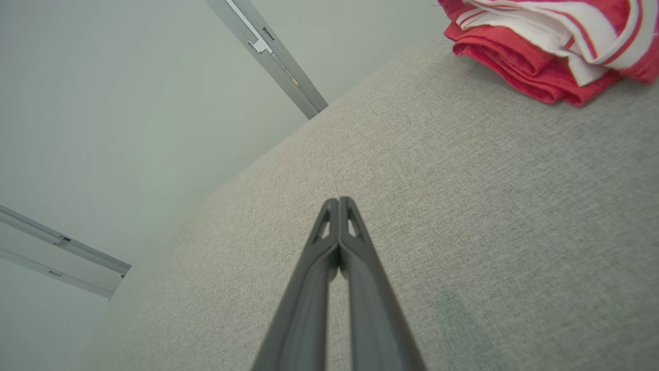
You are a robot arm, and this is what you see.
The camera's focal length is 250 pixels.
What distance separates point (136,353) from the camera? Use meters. Around 0.31 m.
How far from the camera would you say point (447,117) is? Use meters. Around 0.23 m.
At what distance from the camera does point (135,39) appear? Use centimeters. Around 59 cm.
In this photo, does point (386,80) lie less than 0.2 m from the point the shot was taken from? No.
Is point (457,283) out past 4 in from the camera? Yes.
